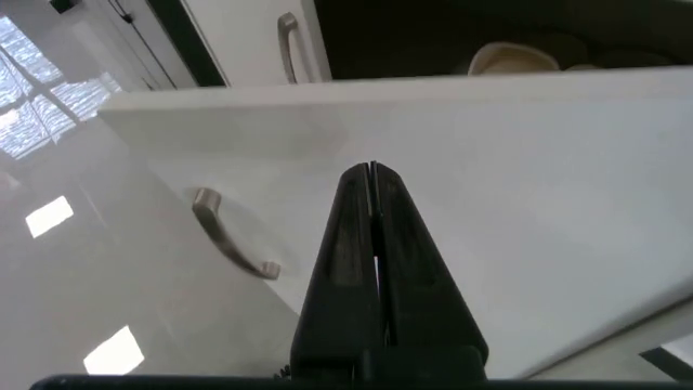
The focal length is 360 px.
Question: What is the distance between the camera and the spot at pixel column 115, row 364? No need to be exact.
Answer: About 99 cm.

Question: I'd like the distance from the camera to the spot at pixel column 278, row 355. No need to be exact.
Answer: About 90 cm.

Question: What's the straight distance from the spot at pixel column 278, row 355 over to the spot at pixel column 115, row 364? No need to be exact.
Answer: About 49 cm.

